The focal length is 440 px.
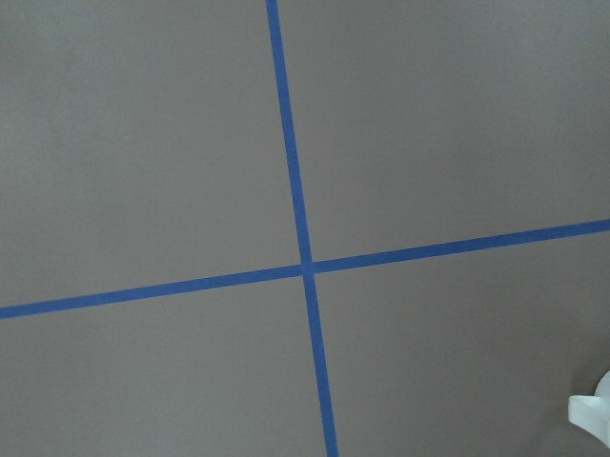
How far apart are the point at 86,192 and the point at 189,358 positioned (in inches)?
6.90

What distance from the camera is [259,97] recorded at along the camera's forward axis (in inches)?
15.67

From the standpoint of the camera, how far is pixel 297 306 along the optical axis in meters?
0.385

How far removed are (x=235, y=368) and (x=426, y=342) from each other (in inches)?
6.51

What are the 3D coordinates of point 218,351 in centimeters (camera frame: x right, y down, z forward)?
(-7.5, 10.5, 38.6)

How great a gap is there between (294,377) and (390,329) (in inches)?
3.63

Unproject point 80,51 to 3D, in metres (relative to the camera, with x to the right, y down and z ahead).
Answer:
(-0.208, -0.166, 0.408)

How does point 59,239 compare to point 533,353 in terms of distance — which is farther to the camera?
point 59,239

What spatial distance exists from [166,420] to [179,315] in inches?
3.58

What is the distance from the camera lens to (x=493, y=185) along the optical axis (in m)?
0.384

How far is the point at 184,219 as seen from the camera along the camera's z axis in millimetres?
394

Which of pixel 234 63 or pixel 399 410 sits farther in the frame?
pixel 234 63

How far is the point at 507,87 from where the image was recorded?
0.389 metres

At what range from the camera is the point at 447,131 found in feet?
1.275

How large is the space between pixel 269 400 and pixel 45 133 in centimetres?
31.4

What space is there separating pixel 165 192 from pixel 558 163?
1.131 ft

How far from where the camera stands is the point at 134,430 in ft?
1.263

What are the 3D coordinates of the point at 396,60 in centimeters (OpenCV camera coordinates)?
(8.1, -15.2, 39.5)

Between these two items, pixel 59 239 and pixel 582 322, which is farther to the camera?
pixel 59 239

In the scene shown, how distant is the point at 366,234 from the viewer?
38.6 centimetres

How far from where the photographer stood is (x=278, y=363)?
38.3 centimetres
